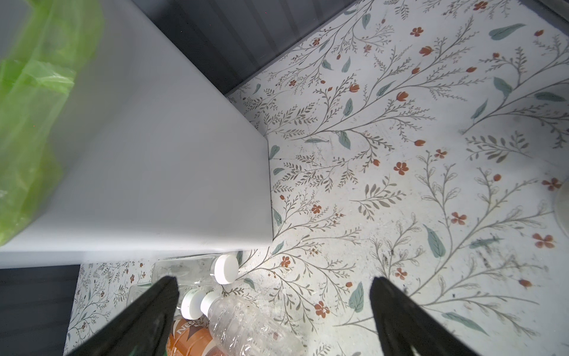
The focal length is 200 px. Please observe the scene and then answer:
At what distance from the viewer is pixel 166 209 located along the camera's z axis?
169mm

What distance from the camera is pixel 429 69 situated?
0.942 ft

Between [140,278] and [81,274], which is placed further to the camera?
[81,274]

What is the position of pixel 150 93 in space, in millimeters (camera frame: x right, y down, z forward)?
(-108, -65, 174)

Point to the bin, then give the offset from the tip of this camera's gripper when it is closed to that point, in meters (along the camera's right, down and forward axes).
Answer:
(154,154), offset (-0.099, -0.065, 0.073)

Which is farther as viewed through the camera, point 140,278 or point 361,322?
point 140,278

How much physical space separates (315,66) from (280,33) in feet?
0.411

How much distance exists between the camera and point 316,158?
33.5cm

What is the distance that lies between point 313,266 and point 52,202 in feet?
0.901

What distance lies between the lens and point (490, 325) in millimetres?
193

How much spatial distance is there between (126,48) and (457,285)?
37.8 cm

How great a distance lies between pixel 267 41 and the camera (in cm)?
45.1

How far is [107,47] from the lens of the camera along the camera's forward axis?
14.7 cm

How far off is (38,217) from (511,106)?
42.8 centimetres

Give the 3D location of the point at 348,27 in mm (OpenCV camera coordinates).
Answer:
(142, -262, 381)

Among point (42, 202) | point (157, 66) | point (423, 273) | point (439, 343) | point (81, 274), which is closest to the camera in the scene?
point (439, 343)

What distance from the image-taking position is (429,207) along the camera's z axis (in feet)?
0.794

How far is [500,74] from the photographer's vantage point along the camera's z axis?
0.245m
